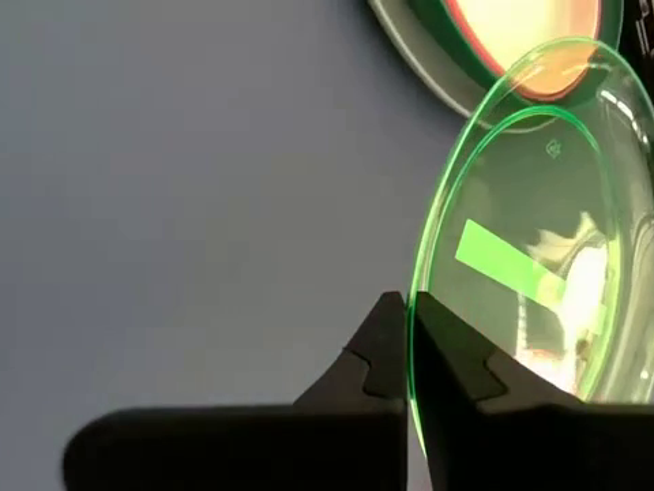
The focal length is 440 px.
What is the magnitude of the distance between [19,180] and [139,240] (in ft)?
0.135

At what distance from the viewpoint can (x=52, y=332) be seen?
155 mm

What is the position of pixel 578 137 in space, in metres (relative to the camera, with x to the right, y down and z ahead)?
(0.079, -0.034, 0.136)

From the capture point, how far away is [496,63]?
0.238m

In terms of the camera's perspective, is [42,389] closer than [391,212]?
Yes

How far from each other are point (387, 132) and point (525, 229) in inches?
5.00

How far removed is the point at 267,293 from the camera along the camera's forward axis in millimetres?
199

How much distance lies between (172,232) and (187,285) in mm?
22

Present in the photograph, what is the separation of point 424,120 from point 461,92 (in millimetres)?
26

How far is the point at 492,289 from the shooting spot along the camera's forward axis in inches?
5.01

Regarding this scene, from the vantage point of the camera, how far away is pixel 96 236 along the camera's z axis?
0.535 ft

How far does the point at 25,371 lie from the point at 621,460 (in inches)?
6.70

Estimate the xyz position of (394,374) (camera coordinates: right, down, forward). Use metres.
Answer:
(0.010, 0.019, 0.066)

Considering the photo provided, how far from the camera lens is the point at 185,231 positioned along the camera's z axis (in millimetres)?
181

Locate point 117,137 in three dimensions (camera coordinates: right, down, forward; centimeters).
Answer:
(-7.6, -4.0, 16.8)

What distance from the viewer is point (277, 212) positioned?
8.01 inches

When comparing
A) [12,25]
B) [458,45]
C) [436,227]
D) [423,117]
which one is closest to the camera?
[436,227]

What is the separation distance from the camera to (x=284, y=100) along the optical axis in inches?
8.14

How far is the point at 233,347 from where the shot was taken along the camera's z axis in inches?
7.48

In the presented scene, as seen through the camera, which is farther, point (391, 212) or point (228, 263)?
point (391, 212)

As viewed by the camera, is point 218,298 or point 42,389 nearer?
point 42,389

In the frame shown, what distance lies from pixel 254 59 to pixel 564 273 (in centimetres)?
15.4

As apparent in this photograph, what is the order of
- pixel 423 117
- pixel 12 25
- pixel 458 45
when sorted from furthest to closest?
pixel 423 117 > pixel 458 45 > pixel 12 25
